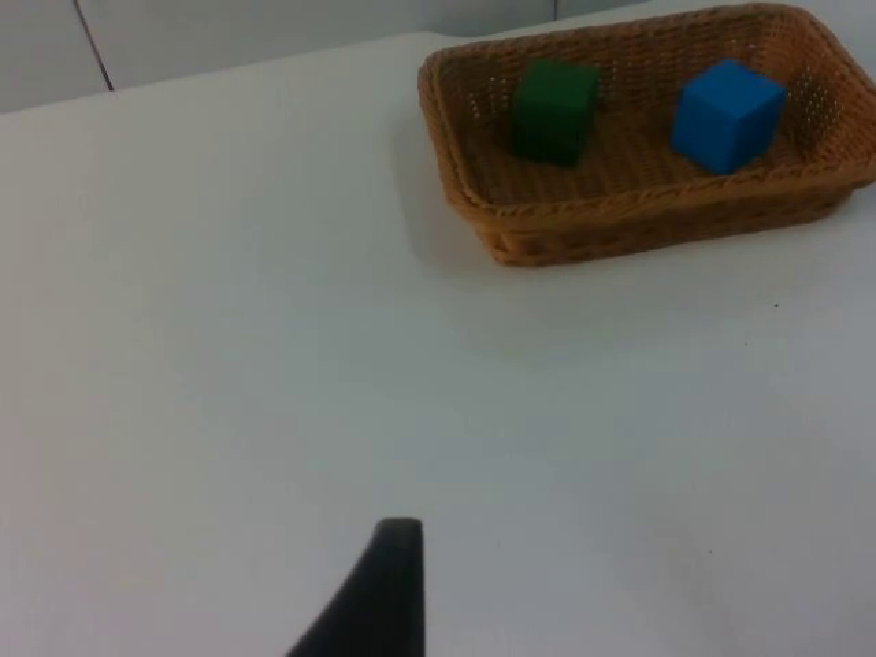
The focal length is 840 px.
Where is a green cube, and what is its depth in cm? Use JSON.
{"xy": [553, 108], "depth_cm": 56.4}
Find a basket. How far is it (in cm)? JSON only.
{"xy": [474, 204], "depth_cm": 49.6}
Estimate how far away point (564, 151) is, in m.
0.59
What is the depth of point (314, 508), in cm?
44.7
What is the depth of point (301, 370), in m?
0.51
